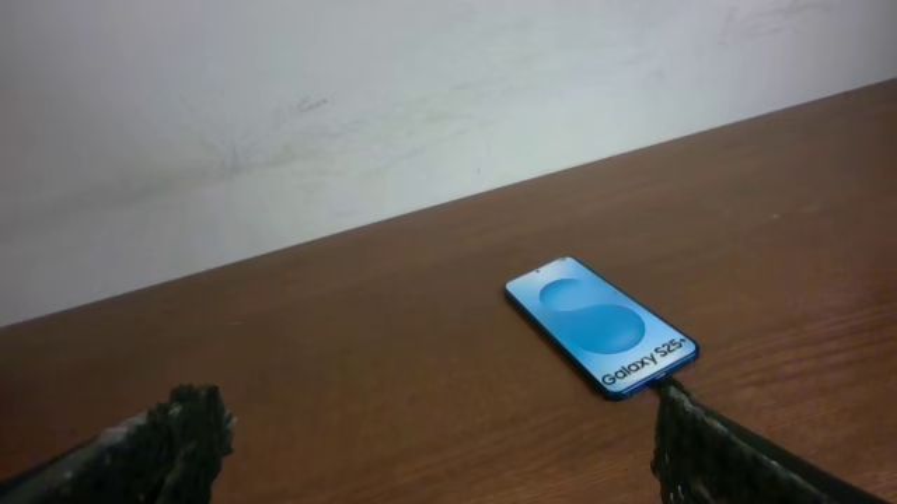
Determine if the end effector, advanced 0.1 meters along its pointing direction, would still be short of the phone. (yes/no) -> yes
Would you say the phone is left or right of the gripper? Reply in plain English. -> Going by the photo, right.
